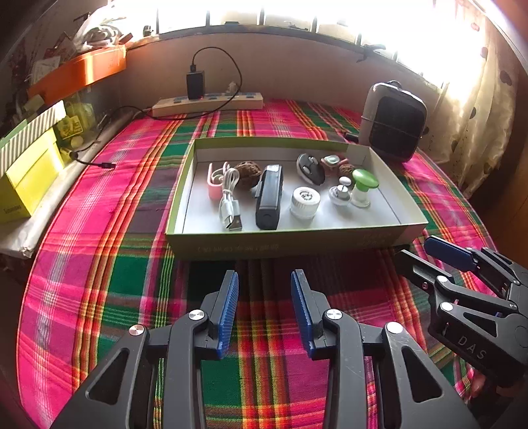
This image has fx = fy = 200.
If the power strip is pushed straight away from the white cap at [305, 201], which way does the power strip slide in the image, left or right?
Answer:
Left.
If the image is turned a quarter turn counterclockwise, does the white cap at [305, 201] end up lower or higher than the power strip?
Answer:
Higher.
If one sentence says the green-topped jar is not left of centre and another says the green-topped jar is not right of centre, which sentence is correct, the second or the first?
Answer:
The first.
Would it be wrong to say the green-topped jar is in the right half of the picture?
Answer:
No.
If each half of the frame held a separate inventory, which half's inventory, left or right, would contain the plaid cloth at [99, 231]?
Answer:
Left.
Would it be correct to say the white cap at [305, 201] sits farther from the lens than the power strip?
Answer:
No.
